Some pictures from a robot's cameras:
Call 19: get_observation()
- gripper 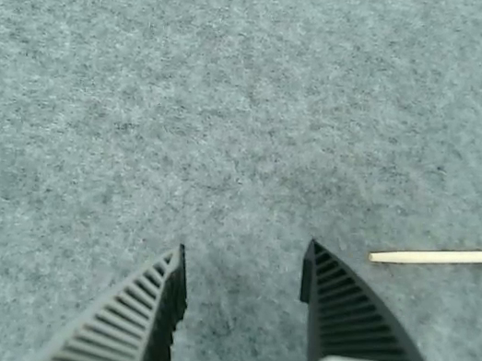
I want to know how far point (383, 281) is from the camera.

17 cm.

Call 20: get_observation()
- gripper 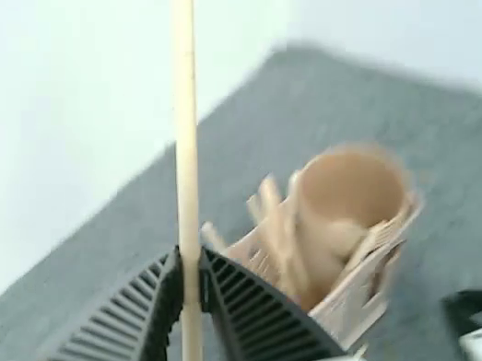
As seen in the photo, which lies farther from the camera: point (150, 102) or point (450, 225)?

Point (150, 102).

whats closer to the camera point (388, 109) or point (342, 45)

Point (388, 109).

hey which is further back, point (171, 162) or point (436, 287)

Point (171, 162).

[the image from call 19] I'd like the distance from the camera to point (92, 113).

18 cm.

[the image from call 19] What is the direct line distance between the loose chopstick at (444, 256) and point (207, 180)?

10 cm.

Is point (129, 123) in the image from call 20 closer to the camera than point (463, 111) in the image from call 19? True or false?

False.

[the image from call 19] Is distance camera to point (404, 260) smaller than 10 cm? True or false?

False.

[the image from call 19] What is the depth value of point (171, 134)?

18 cm.

